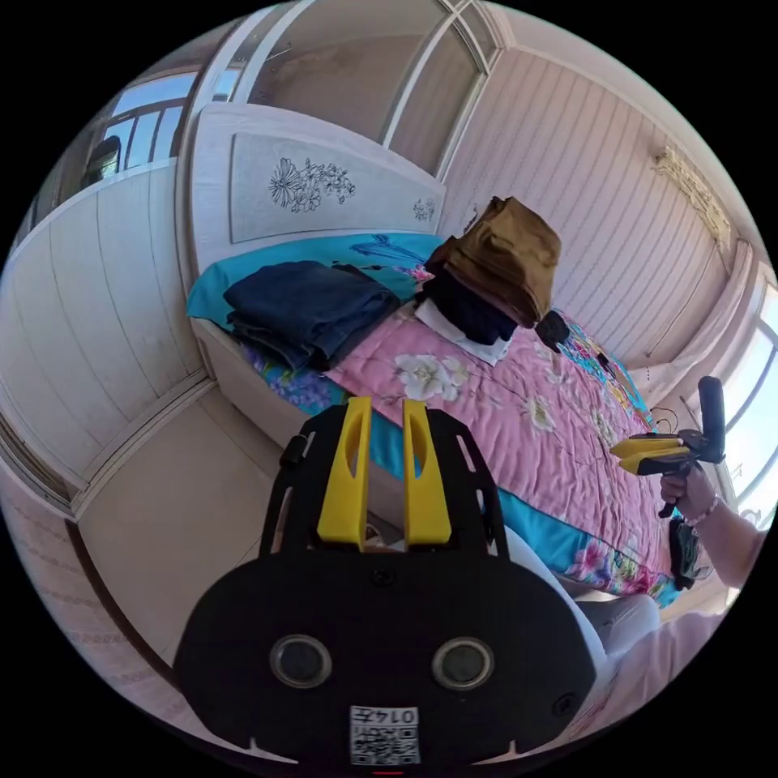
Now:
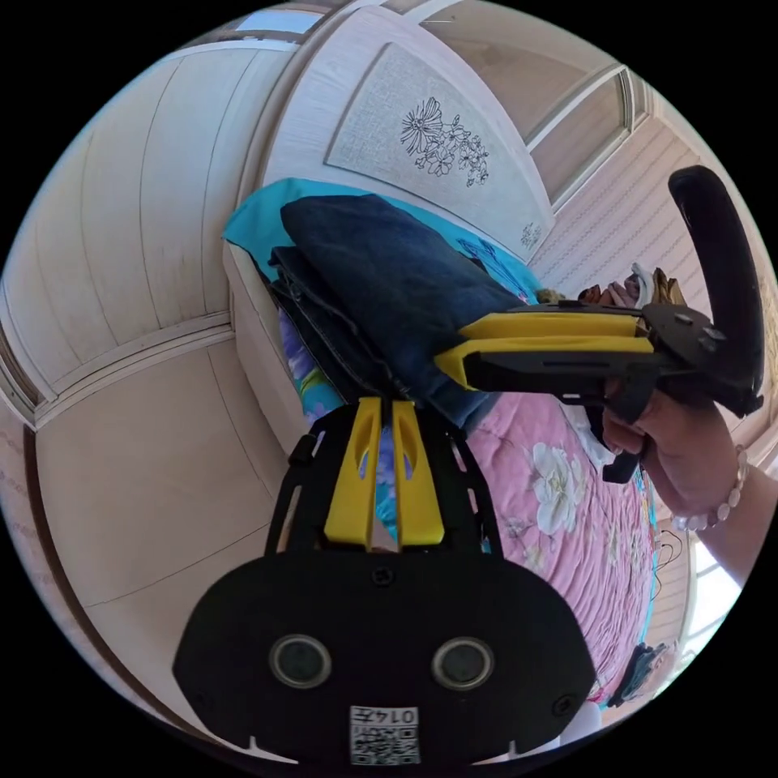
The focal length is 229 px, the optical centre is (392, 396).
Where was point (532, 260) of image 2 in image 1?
[438, 227]
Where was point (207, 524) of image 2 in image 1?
[236, 523]
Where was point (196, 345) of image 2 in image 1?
[189, 401]
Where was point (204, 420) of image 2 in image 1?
[213, 450]
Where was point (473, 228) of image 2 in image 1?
[363, 230]
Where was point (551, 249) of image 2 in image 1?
[453, 211]
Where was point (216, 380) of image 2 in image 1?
[213, 420]
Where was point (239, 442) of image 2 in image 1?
[243, 456]
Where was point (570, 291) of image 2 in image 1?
hidden
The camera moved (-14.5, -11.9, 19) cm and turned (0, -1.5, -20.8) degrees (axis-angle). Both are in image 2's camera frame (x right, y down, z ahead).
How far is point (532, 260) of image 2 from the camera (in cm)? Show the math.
Match in image 1: (438, 227)
Lens distortion: too large to triangulate
Depth ≈ 132.7 cm
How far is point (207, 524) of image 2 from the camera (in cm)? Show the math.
Match in image 1: (236, 523)
Lens distortion: too large to triangulate
Depth ≈ 42.2 cm
